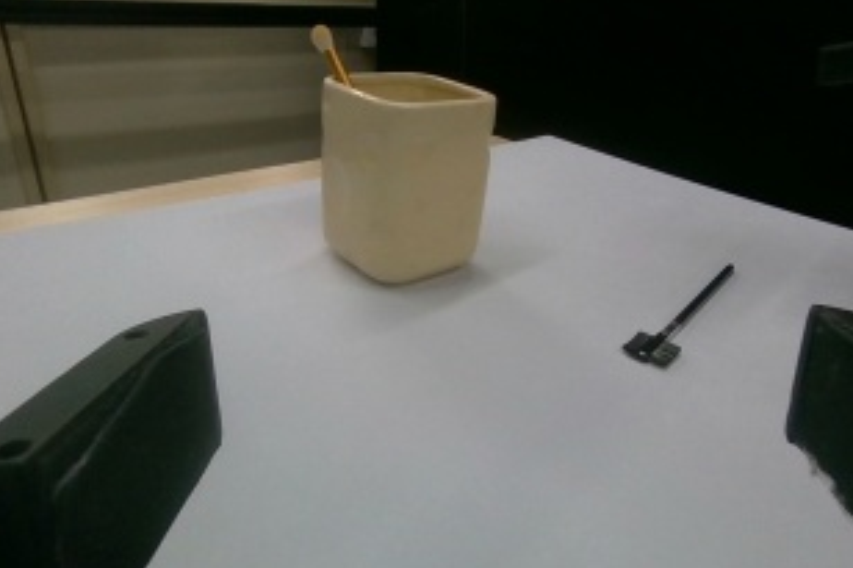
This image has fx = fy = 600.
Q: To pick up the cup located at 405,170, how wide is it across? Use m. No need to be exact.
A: 0.10 meters
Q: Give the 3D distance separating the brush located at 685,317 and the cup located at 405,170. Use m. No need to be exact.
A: 0.19 meters
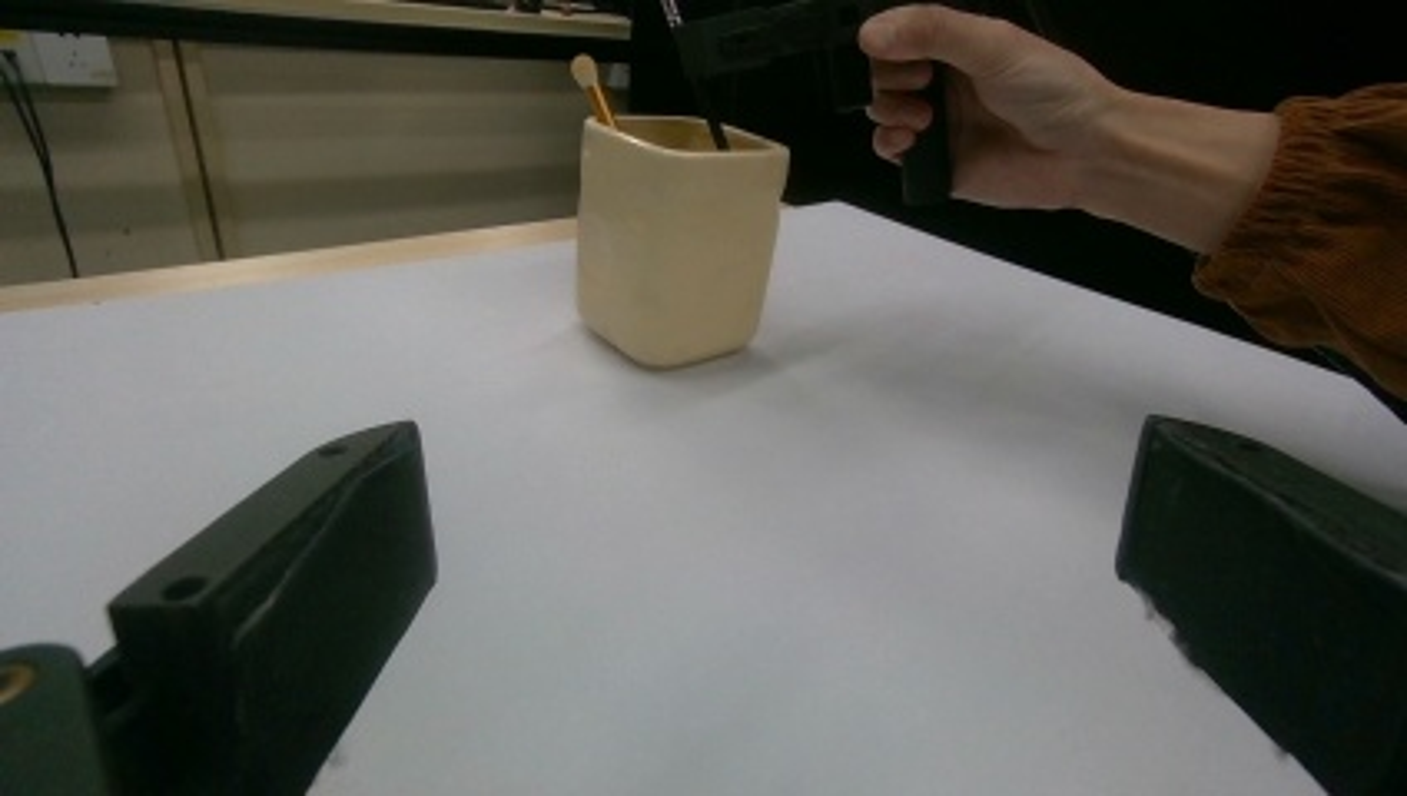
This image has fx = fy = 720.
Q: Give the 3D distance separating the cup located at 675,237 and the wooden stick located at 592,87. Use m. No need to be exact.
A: 0.09 meters
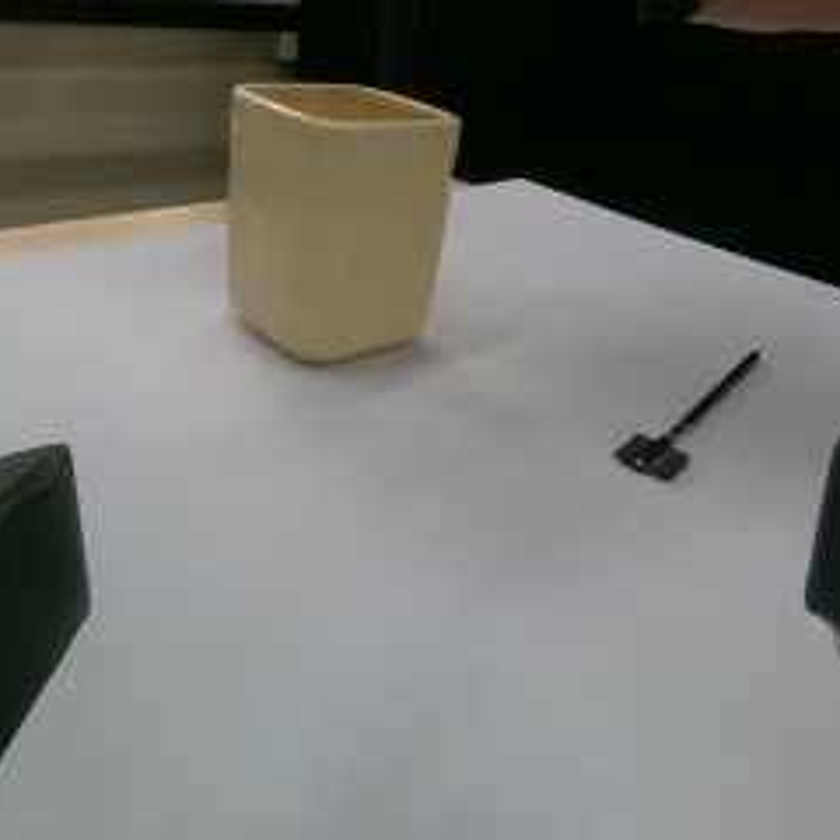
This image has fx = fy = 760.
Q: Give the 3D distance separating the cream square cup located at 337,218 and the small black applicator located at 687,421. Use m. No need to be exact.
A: 0.18 meters
